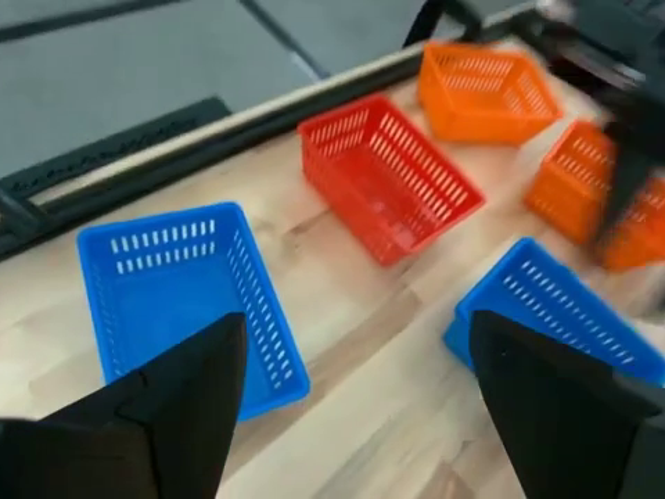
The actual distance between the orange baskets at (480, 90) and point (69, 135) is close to 51.2 in.
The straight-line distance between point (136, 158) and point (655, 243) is 19.9 in.
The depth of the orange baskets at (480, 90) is 23.4 in.
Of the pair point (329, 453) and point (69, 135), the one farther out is point (69, 135).
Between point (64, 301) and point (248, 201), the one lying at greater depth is point (248, 201).
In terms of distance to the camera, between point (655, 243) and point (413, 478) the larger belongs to point (655, 243).
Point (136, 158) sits 15.3 in from the camera.
